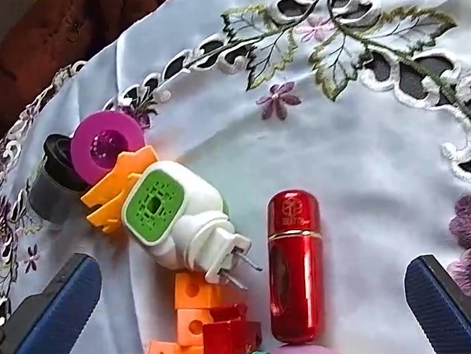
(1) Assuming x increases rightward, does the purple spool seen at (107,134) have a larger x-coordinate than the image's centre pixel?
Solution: no
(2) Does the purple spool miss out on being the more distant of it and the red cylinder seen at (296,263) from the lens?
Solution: no
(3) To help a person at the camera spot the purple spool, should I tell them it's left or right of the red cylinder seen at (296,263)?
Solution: left
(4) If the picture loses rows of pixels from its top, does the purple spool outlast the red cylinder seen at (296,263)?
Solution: no
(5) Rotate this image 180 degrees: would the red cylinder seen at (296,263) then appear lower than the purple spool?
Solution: no
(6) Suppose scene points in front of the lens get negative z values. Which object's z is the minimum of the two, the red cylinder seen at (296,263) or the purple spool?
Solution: the purple spool
